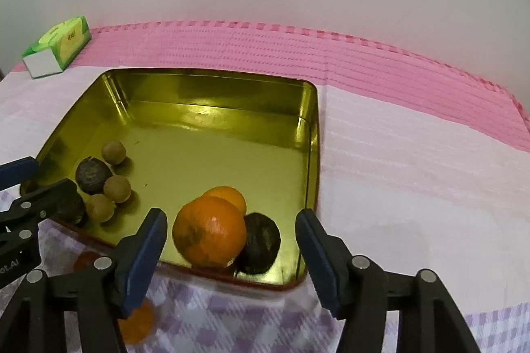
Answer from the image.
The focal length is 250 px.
### How wide is the orange at (208,232), for grasping purposes?
0.040 m

### Work out which of the dark wrinkled fruit at (257,256) and the orange at (208,232) is closer to the camera.
the orange

### What's the z-distance of the tangerine at (135,328) from the camera?
0.117 m

